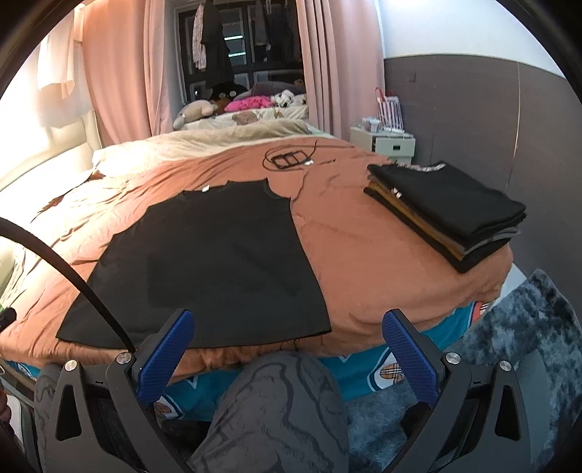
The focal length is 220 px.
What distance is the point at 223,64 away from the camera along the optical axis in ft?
4.777

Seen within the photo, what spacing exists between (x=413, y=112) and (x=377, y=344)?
5.737 feet

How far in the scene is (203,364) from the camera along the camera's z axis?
27.0cm

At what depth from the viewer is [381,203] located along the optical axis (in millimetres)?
461

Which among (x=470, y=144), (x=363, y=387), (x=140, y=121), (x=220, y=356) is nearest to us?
(x=220, y=356)

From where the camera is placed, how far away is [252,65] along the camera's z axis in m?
1.899

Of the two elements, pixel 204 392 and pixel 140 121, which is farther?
pixel 140 121

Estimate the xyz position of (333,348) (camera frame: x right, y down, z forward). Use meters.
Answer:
(0.067, 0.151, 0.314)

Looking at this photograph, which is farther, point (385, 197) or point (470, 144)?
point (470, 144)

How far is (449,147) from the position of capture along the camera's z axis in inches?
44.30

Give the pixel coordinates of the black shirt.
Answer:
(215, 262)

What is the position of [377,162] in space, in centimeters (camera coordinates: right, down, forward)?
(30.9, -29.5, 71.8)

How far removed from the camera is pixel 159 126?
1370 millimetres

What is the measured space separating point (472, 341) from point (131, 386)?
84.1cm

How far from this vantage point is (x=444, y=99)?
993mm

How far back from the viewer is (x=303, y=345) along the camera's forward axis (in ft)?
0.971

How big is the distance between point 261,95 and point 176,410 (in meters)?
2.072

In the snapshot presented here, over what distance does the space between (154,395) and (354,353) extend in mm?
359
